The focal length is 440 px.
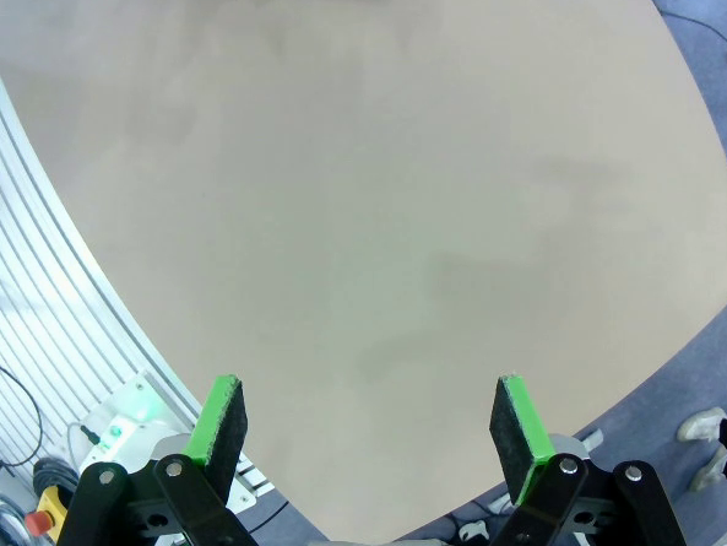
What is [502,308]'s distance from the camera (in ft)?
1.29

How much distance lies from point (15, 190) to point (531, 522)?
67.6cm

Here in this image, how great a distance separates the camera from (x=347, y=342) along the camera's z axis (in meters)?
0.40

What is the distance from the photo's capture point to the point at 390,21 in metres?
0.34

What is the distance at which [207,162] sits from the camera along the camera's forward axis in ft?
1.17

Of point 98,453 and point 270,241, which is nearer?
point 270,241

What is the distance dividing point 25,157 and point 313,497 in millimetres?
561

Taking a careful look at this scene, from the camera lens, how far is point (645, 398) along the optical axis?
4.529 feet

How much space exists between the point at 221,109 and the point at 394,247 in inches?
7.43

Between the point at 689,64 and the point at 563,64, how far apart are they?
140.3 cm

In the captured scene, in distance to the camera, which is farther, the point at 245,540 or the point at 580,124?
the point at 580,124

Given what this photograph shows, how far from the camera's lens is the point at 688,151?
0.37 m

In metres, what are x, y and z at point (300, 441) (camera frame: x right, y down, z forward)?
(-0.062, 0.165, 0.416)

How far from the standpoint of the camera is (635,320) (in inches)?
15.93

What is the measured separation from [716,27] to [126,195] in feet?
6.47

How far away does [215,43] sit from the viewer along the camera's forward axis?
33.5 centimetres

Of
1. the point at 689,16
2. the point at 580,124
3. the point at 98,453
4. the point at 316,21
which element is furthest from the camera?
the point at 689,16

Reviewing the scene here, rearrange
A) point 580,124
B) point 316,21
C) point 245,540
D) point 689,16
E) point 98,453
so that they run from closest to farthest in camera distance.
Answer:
1. point 245,540
2. point 316,21
3. point 580,124
4. point 98,453
5. point 689,16

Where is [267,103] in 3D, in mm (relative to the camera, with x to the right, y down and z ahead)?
(-80, -141, 349)

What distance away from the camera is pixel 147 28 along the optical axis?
328 millimetres

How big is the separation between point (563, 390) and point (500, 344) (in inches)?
3.74

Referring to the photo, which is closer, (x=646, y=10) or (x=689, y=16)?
(x=646, y=10)

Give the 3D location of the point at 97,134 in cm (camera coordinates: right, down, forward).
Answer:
(-24.4, -12.7, 34.6)
